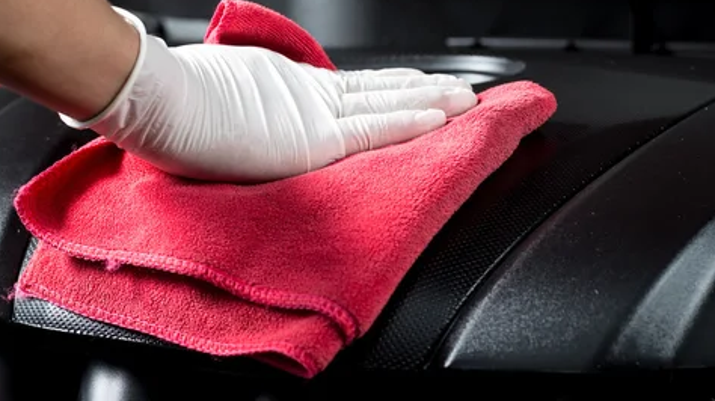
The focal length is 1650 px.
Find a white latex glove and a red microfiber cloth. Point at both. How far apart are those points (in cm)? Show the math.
White latex glove: pixel (264, 112), depth ~ 83.3 cm
Red microfiber cloth: pixel (261, 231), depth ~ 76.5 cm
Offset across the image ~ 5.5 cm
Depth offset = 83.3 - 76.5 = 6.8 cm
Distance = sqrt(offset across the image**2 + depth offset**2) = sqrt(5.5**2 + 6.8**2) = 8.7 cm
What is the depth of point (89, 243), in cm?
78.6
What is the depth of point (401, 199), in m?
0.759
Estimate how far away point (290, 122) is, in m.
0.830
